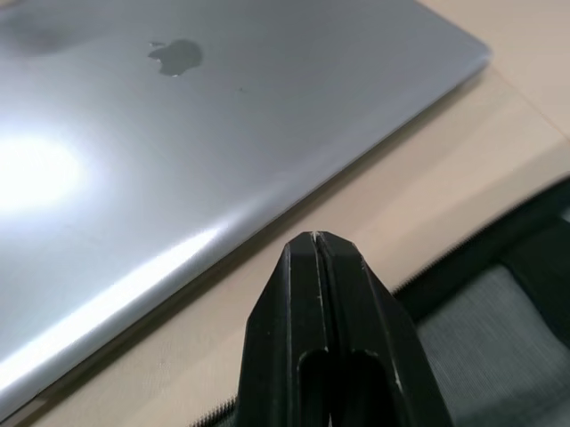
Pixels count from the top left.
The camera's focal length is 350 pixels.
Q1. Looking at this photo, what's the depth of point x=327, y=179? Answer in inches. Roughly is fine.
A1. Its depth is about 6 in.

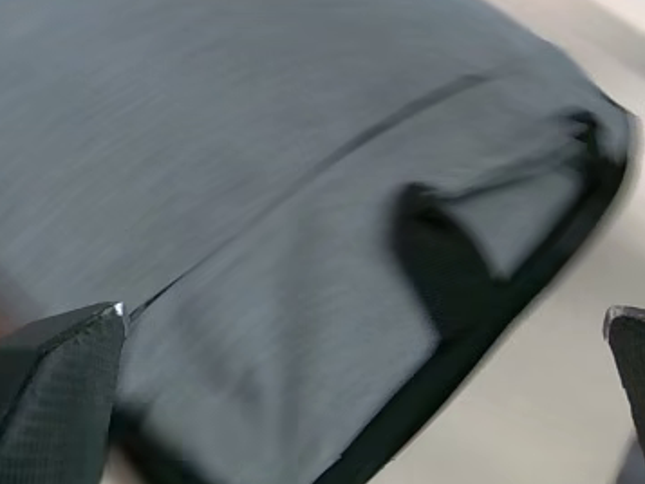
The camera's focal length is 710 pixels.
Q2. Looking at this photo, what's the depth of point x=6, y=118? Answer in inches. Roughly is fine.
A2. Its depth is about 10 in.

